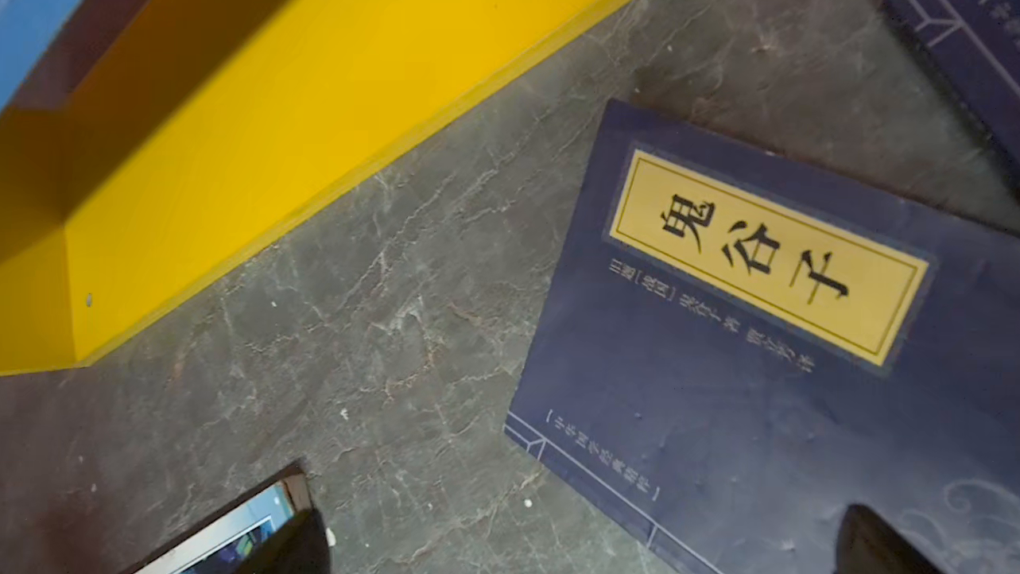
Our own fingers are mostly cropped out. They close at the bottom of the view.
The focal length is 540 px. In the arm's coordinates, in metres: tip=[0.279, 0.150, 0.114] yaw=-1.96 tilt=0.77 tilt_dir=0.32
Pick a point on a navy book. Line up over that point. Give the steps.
Navy book: pixel (802, 348)
Going straight down, the gripper lands at: (718, 429)
Gap right in the picture ~ 0.026 m
Gap up in the picture ~ 0.026 m
Picture right, in the arm's axes = (cos(yaw), sin(yaw)) = (cos(-1.96), sin(-1.96)) = (-0.379, -0.925)
Picture up, in the arm's axes = (-sin(yaw), cos(yaw)) = (0.925, -0.379)
Move = gap right * picture right + gap up * picture up = 0.026 * (-0.379, -0.925) + 0.026 * (0.925, -0.379) = (0.014, -0.034) m
Target = tip + move = (0.279, 0.150) + (0.014, -0.034) = (0.293, 0.116) m
Distance to move = sqrt(0.014**2 + (-0.034)**2) = 0.037 m
Lined up before the move (within 0.02 m)? 0.037 >= 0.02, so no
